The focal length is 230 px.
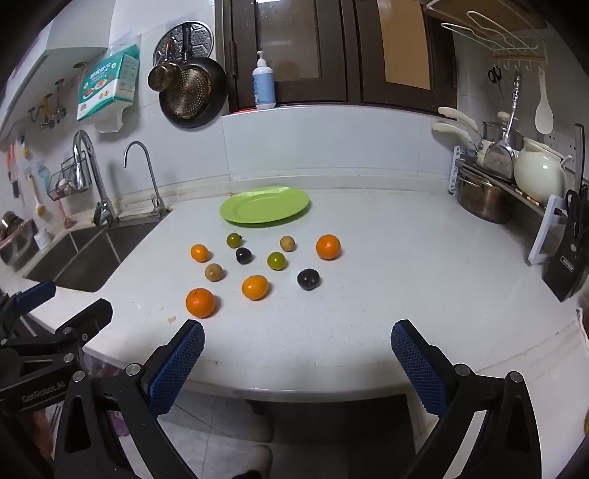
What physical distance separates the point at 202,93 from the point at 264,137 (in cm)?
22.9

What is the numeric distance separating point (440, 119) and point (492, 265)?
0.48 m

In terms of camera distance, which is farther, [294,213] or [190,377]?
[294,213]

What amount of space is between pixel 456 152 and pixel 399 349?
714 millimetres

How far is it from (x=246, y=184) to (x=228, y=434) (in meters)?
0.84

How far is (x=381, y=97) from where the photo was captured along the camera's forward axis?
544 mm

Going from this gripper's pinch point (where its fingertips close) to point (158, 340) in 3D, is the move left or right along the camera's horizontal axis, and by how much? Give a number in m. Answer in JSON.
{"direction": "left", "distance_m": 0.188}

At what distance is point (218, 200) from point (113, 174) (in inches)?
19.88

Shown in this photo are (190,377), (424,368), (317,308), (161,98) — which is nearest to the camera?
(424,368)

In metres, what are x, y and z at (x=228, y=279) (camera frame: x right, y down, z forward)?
(-0.109, 0.041, 0.344)

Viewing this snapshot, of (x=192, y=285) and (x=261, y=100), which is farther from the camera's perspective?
(x=261, y=100)

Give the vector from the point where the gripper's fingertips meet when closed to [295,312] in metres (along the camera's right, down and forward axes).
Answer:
(-0.004, 0.039, 0.156)

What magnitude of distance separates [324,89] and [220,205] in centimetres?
46.8

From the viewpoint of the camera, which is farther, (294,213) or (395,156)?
(395,156)

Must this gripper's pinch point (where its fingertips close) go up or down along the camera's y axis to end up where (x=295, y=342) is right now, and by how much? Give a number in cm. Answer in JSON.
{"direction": "down", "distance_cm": 6.5}

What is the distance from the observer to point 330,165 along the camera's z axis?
0.63 m

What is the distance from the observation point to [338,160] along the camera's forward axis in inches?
24.34

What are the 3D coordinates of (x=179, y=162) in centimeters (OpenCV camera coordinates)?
(-38.5, -29.6, 62.3)

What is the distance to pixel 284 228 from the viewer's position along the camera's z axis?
0.47m

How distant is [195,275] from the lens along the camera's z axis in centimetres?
35.7

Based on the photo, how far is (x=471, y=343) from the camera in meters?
0.21

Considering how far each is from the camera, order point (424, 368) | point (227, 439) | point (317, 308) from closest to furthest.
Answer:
1. point (424, 368)
2. point (317, 308)
3. point (227, 439)

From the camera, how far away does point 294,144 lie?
1.960 ft

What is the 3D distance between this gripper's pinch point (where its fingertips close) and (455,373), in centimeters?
9.0

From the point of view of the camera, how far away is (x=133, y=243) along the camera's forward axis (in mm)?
488

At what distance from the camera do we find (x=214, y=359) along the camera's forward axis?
0.748ft

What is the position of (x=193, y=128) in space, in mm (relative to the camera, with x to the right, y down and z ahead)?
(-315, -378, 560)
